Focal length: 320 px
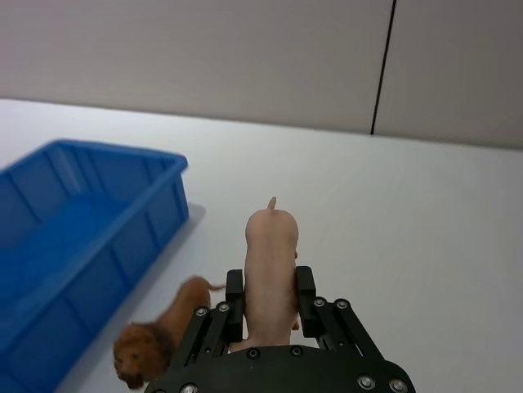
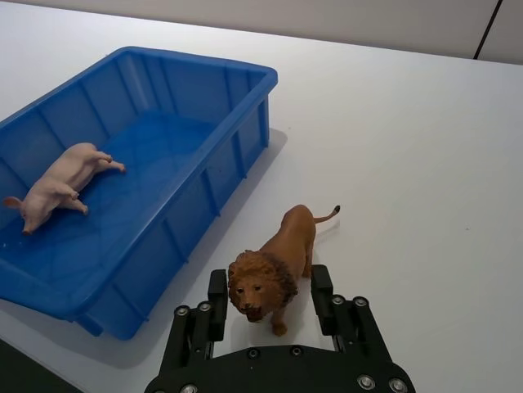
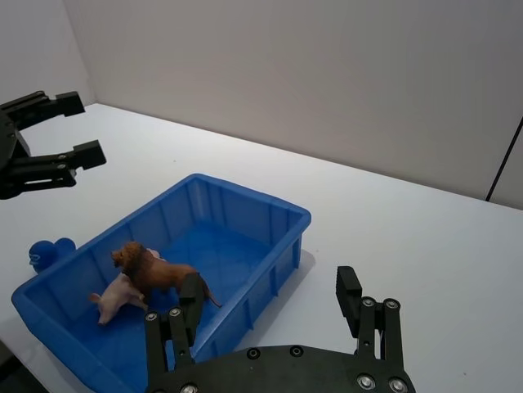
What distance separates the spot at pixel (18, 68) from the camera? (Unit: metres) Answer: 0.716 m
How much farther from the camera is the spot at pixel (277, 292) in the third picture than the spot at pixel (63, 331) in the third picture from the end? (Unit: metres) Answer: 0.129 m
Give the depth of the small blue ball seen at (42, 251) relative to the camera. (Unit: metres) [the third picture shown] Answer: 0.360 m
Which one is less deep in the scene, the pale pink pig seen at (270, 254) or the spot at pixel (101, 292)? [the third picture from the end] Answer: the pale pink pig seen at (270, 254)
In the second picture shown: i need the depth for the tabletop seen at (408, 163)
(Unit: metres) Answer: 0.292 m
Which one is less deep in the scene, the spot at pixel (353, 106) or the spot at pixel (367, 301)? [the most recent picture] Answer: the spot at pixel (367, 301)
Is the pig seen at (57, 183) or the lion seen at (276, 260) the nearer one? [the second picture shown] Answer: the lion
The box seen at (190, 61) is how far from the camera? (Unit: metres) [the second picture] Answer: 0.302 m
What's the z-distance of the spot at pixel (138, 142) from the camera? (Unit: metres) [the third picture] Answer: 0.668 m
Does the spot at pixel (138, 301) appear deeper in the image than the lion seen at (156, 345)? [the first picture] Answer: yes
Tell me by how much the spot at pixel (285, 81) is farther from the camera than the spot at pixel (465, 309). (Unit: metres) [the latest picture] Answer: 0.224 m
